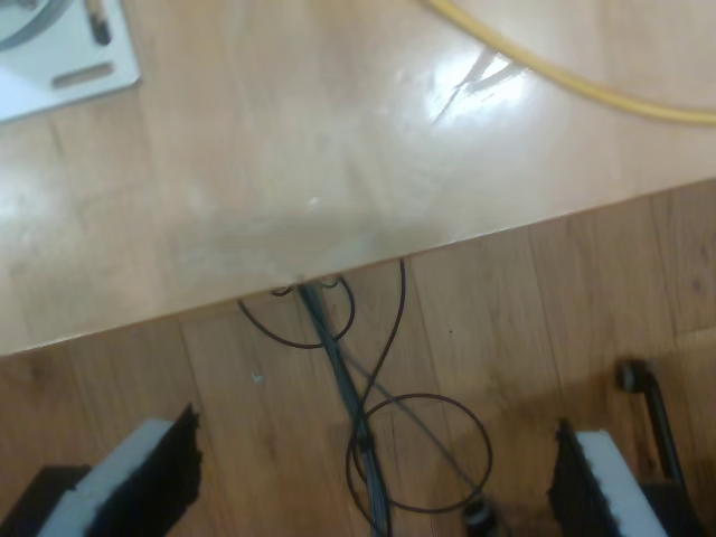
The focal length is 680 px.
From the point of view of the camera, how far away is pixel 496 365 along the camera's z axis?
1.211m

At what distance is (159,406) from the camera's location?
1.233 metres

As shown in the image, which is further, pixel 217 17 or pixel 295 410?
pixel 295 410

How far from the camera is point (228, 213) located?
34.6 centimetres

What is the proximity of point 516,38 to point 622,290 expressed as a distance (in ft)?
3.141

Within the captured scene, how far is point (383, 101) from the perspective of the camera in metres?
0.333

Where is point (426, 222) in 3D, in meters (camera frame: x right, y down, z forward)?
(0.030, -0.022, 0.340)

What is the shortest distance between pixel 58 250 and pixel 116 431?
992 millimetres

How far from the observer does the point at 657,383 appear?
46.29 inches

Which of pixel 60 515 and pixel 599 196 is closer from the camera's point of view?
pixel 60 515

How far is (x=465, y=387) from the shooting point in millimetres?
1218

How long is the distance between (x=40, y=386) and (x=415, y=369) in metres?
0.670

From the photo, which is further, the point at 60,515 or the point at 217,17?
the point at 217,17

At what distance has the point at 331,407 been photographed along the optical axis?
4.022ft

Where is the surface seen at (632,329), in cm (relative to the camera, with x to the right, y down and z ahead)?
(46.5, 11.1, 119.7)

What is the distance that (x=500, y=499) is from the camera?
1.261 meters

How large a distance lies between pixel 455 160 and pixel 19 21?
0.216 meters

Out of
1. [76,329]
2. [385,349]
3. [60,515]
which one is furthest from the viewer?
[385,349]

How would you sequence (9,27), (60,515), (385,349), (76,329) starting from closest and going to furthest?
(60,515), (9,27), (76,329), (385,349)

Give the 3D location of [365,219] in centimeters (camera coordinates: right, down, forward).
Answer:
(-0.1, -2.3, 34.5)

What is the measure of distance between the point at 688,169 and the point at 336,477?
103.6cm

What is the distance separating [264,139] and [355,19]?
0.236 ft

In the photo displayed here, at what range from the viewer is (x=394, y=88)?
0.331 metres
